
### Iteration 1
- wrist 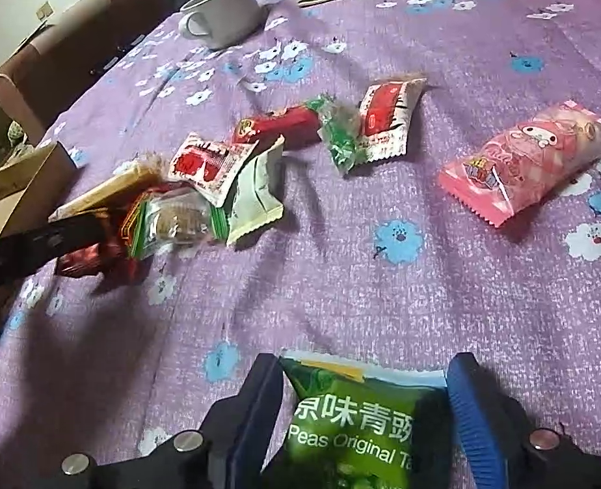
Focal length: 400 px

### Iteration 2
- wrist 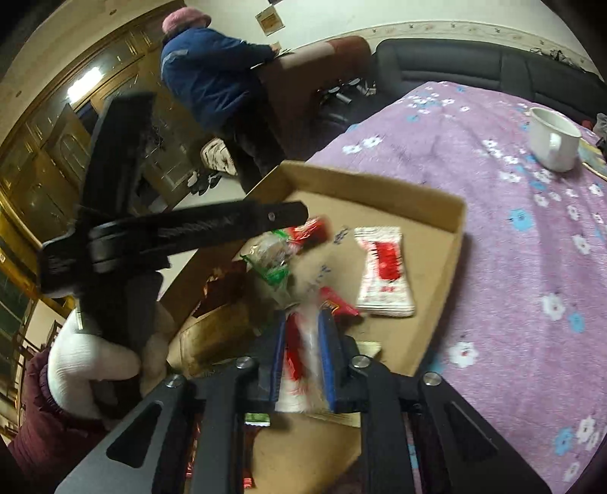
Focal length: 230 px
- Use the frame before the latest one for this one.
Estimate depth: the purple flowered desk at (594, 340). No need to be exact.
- 102 millimeters
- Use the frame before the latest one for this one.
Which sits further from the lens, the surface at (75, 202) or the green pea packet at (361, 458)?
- the surface at (75, 202)
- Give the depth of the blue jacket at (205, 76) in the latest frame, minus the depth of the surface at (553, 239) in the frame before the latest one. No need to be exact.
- 559 millimeters
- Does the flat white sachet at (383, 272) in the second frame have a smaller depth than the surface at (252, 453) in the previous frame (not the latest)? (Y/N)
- N
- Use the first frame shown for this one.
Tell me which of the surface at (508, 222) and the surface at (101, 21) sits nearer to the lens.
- the surface at (508, 222)
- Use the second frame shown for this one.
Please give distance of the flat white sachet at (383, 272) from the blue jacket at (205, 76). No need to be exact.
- 1031 millimeters
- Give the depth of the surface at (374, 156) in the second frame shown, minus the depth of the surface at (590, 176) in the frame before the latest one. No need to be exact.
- 135 millimeters
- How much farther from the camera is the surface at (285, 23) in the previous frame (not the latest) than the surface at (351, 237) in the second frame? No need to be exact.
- 159 millimeters
